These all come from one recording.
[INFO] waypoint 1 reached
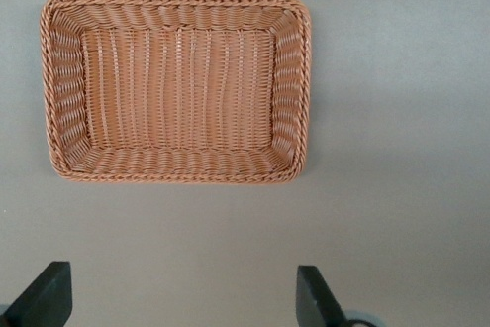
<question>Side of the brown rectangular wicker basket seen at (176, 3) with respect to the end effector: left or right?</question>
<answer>It's left for the brown rectangular wicker basket seen at (176, 3).</answer>
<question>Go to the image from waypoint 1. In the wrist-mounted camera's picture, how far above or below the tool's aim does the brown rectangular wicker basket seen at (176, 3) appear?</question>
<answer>Moving 20.6 centimeters up aligns it.</answer>
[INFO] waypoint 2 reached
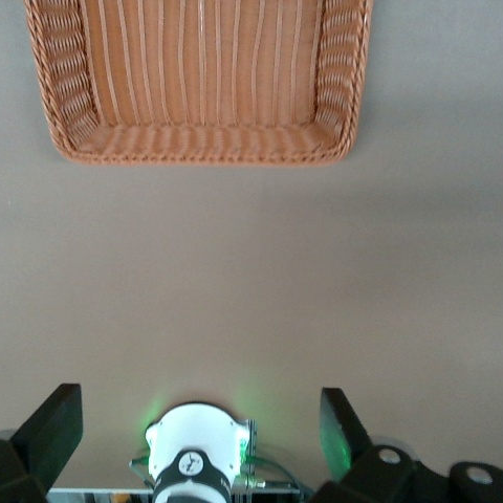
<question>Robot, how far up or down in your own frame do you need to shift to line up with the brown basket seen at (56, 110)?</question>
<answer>About 19.7 centimeters up.</answer>
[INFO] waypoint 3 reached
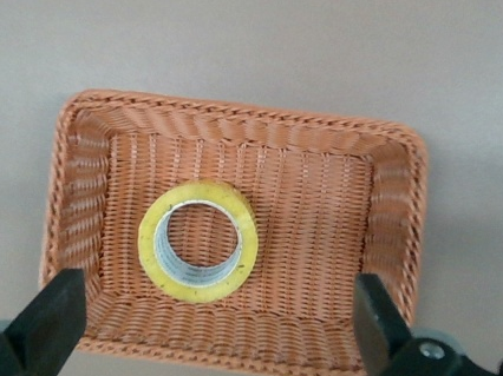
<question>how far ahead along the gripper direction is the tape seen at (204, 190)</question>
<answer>Something like 26.9 centimeters.</answer>
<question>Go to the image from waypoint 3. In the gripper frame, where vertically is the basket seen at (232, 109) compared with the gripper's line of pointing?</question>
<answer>Nudge it 5.3 centimeters up.</answer>
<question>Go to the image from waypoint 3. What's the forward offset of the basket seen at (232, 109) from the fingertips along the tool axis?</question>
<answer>I'd say 26.3 centimeters.</answer>
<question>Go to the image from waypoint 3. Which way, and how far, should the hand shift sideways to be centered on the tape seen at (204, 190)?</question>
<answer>Roughly 3.2 centimeters left for the tape seen at (204, 190).</answer>
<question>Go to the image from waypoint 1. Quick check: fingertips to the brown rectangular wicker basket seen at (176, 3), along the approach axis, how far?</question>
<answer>Approximately 33.6 centimeters.</answer>
